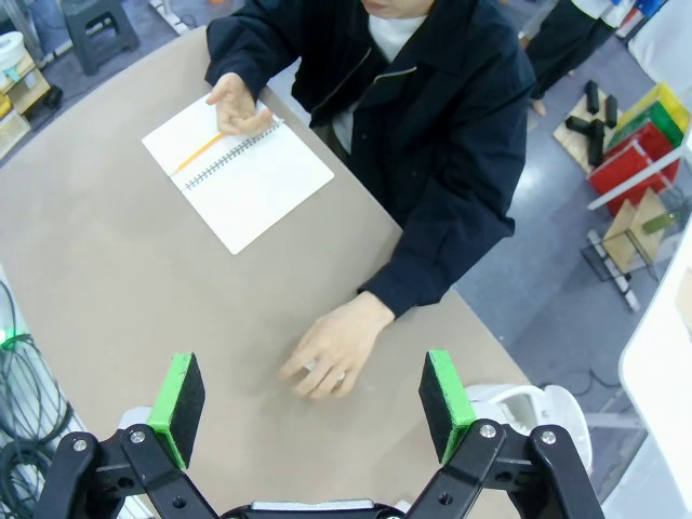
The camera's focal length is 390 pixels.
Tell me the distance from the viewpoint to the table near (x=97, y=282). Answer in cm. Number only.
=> 53.4
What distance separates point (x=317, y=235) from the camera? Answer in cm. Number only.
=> 60.4
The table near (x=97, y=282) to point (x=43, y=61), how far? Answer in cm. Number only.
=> 199.0
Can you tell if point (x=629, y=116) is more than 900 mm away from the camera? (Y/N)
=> Y
